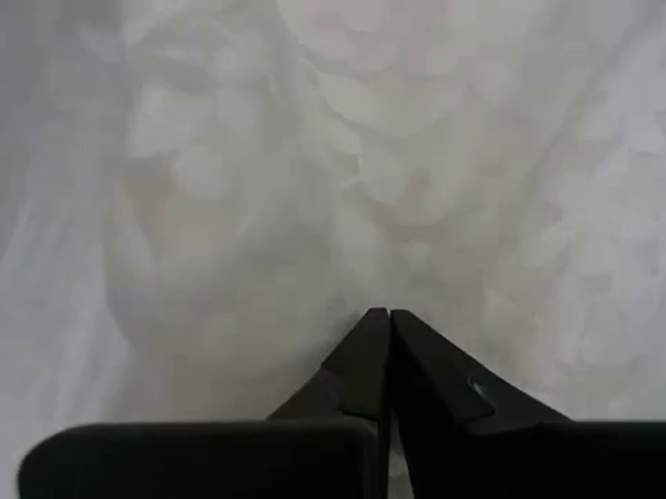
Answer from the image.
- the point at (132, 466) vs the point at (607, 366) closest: point at (132, 466)
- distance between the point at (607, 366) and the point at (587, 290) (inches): 1.0
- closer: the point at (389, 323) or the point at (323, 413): point at (323, 413)
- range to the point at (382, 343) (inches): 3.4
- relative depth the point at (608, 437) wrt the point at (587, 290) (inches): -4.5
